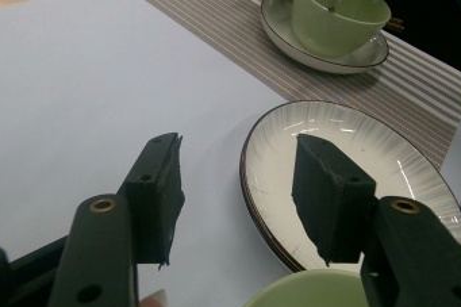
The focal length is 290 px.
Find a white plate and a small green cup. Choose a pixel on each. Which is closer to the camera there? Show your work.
White plate: pixel (407, 177), depth ≈ 26.3 cm
Small green cup: pixel (335, 23), depth ≈ 32.8 cm
Comparison: 26.3 < 32.8
Answer: white plate
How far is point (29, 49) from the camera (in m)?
0.294
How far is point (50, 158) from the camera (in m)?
0.227
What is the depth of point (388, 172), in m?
0.269
